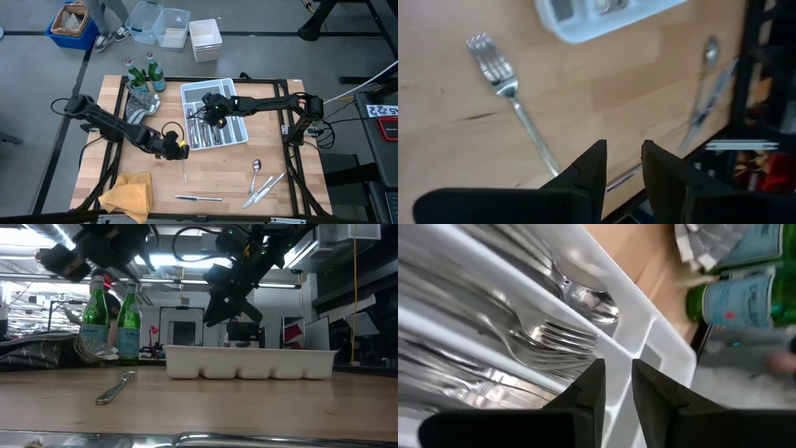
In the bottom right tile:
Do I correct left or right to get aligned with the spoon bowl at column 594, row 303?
left
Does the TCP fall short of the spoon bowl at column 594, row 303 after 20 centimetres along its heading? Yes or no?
no
